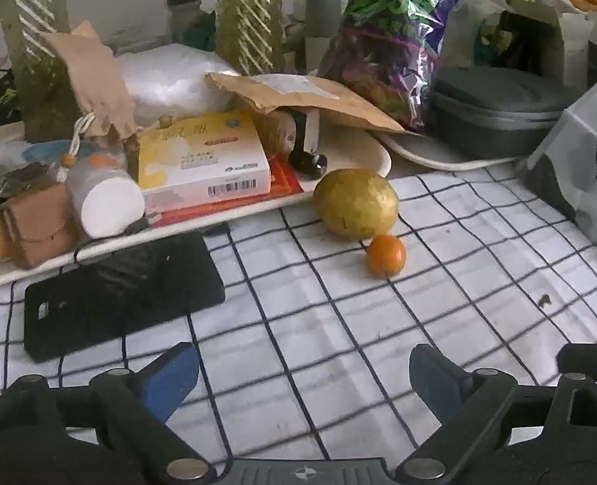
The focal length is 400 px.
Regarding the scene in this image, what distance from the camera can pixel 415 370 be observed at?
0.415ft

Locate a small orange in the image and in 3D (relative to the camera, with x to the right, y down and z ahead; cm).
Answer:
(384, 256), at (6.0, 1.0, 27.5)

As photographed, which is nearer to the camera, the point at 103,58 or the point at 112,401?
the point at 112,401

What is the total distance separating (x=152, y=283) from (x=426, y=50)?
34.7 centimetres

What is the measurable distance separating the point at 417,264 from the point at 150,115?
27.9 cm

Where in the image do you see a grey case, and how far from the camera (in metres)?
(497,116), 0.351 metres

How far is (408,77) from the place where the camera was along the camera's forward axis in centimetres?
38.0

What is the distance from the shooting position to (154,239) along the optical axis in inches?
11.51

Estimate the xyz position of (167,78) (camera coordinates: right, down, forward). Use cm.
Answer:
(-13.1, -16.5, 36.5)

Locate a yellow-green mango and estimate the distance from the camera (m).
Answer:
[355, 210], 0.282 m

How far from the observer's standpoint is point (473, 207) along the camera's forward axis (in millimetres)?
345

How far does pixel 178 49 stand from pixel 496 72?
38.9 cm

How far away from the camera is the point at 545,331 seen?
0.801 ft

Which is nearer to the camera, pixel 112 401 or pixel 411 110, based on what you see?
pixel 112 401

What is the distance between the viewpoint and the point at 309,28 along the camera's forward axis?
0.69 metres

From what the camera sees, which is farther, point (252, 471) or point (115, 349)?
point (115, 349)

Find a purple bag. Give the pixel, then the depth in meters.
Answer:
[395,30], 0.361 meters

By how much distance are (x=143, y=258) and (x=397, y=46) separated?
31.4cm

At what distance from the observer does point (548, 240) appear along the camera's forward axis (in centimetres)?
31.6

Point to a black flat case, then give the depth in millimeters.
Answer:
(120,294), 256 millimeters

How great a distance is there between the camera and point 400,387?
0.22 metres

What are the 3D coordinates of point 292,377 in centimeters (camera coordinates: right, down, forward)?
(-0.4, 7.8, 22.5)
